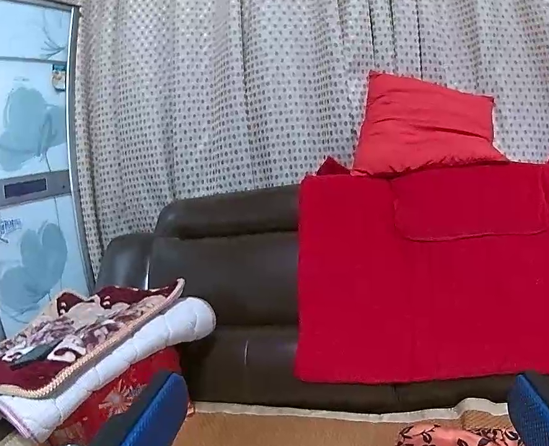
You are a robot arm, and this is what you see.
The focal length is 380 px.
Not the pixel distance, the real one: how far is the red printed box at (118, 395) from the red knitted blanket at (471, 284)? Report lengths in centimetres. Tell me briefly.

About 76.7 cm apart.

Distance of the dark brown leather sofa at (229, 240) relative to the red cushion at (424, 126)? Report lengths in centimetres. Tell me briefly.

roughly 62.6 cm

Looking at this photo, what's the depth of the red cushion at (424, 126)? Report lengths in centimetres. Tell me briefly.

I'd say 97.3 cm.

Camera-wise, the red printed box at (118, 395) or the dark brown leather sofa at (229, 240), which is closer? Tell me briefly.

The red printed box is in front.

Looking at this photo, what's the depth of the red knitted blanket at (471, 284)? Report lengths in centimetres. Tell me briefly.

The camera is 75.4 cm from the red knitted blanket at (471, 284).

